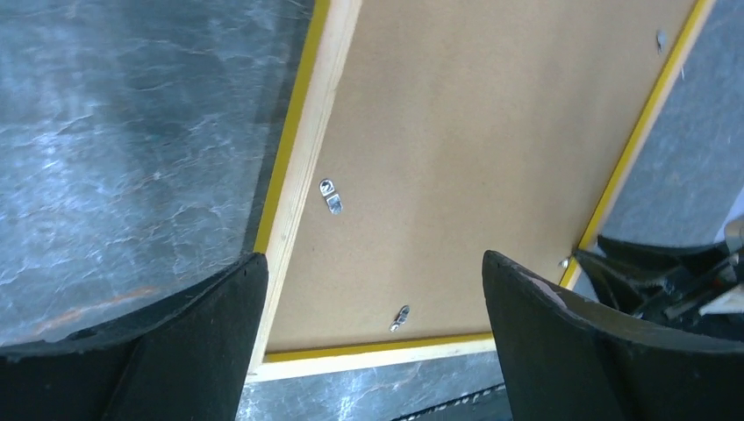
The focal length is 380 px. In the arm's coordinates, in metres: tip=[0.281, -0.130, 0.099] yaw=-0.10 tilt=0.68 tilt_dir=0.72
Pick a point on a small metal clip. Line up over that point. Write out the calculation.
Small metal clip: pixel (329, 193)
Going straight down, the gripper lands at: (303, 195)
Offset right in the image ≈ 0.016 m
Offset up in the image ≈ -0.002 m
Image right, in the arm's axes = (cos(yaw), sin(yaw)) = (cos(-0.10), sin(-0.10)) = (0.995, -0.100)
Image up, in the arm's axes = (-sin(yaw), cos(yaw)) = (0.100, 0.995)
Move = offset right × image right + offset up × image up = 0.016 × (0.995, -0.100) + (-0.002) × (0.100, 0.995) = (0.016, -0.004) m
Target = tip + move = (0.281, -0.130) + (0.016, -0.004) = (0.297, -0.134) m
Distance to move = √(0.016² + (-0.004)²) = 0.016 m
Lined up already (within 0.02 m)? 0.016 < 0.02, so yes
